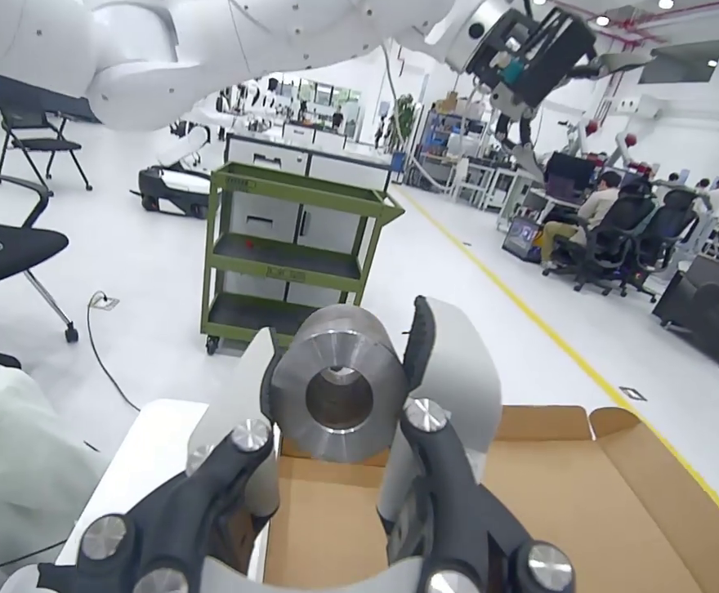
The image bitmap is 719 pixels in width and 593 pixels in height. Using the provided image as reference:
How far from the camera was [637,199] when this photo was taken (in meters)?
3.600

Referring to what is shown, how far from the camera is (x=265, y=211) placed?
1.662 metres

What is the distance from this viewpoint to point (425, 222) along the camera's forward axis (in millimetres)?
4576

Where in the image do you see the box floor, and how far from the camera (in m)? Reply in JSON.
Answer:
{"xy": [589, 553], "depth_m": 0.376}

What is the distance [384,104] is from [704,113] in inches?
158.00

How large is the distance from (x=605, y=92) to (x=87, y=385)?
698.9 cm

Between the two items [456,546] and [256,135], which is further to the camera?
[256,135]

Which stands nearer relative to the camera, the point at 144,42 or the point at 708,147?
the point at 144,42

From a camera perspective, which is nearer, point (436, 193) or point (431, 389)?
point (431, 389)

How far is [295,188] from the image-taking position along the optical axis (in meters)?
1.417

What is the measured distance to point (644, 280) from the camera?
370.5cm

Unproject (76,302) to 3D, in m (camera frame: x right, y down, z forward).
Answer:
(-1.326, 0.024, 1.709)

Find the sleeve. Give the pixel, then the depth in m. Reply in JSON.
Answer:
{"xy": [339, 403], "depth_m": 0.111}

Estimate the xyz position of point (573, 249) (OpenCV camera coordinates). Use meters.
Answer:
(2.033, -0.444, 3.934)

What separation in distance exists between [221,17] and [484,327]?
2335 mm

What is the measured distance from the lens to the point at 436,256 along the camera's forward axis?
3.507 meters

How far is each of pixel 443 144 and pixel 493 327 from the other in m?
3.922

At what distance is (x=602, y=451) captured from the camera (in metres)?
0.501

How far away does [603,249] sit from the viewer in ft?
12.391
